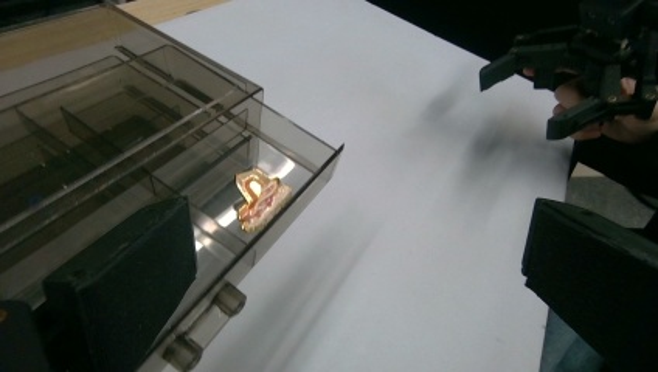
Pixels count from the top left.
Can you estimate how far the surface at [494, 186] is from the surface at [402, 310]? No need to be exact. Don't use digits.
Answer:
seven inches
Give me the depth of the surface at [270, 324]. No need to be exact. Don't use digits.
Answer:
nine inches
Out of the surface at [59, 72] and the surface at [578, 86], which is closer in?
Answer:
the surface at [59, 72]
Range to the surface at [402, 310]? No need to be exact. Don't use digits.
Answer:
ten inches
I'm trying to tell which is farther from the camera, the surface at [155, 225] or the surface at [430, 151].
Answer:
the surface at [430, 151]
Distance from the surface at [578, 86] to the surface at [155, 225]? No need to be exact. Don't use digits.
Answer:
sixteen inches
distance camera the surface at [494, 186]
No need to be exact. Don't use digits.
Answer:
fourteen inches
